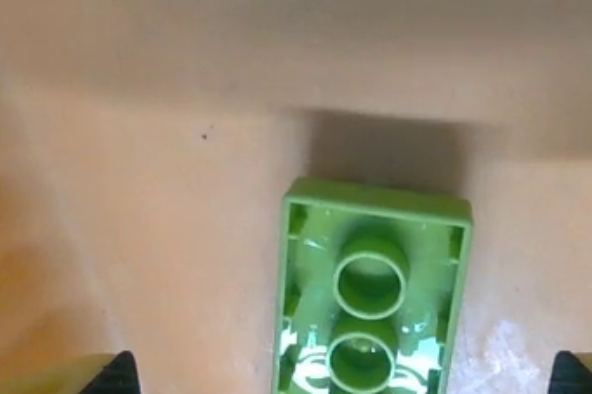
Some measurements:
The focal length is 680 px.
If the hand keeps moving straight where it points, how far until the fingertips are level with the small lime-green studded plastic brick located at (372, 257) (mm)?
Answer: About 27 mm along the axis.
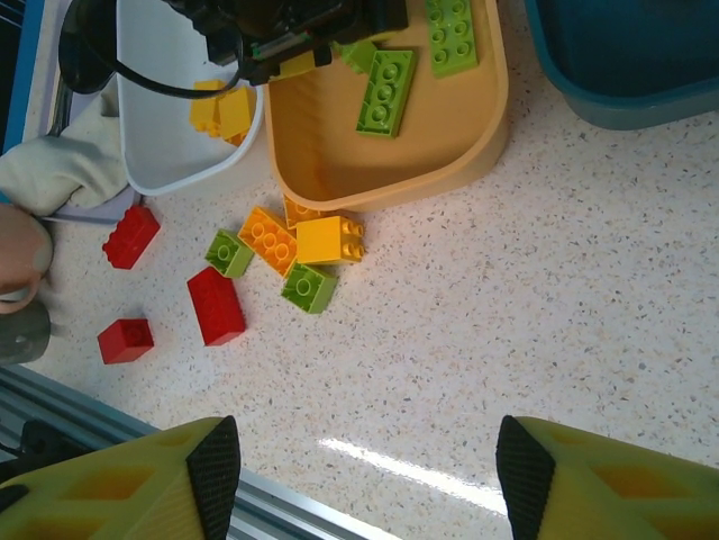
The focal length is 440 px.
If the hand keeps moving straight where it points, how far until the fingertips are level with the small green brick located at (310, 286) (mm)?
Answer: About 229 mm along the axis.
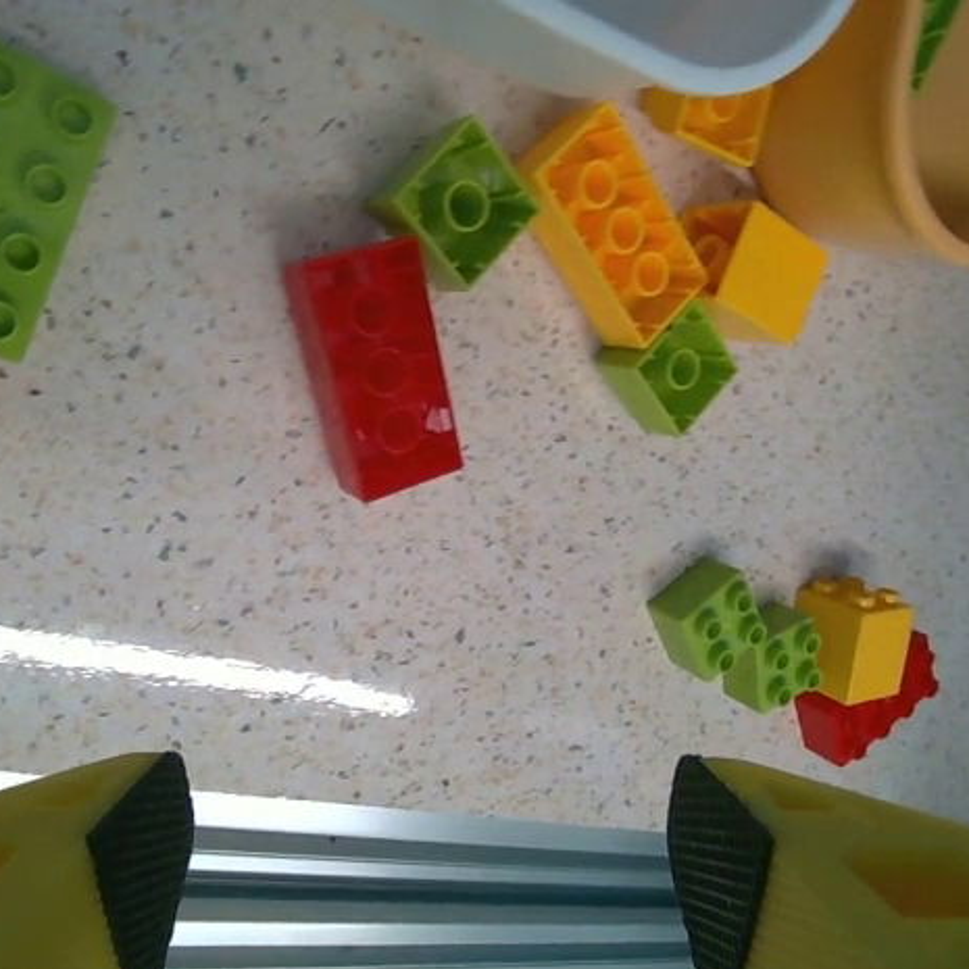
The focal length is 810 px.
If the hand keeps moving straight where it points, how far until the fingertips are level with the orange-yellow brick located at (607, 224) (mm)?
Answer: About 174 mm along the axis.
